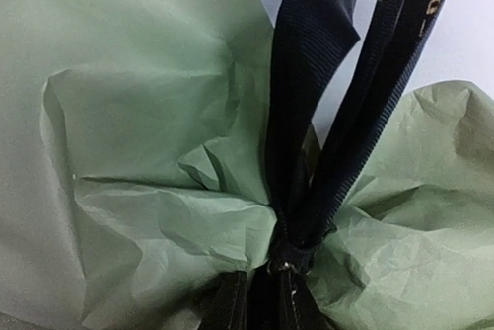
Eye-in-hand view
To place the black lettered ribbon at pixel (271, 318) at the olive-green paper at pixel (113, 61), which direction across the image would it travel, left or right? left
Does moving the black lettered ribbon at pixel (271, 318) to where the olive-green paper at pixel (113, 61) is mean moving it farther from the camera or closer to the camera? farther
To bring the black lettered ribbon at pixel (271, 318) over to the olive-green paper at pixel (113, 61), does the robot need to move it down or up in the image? up
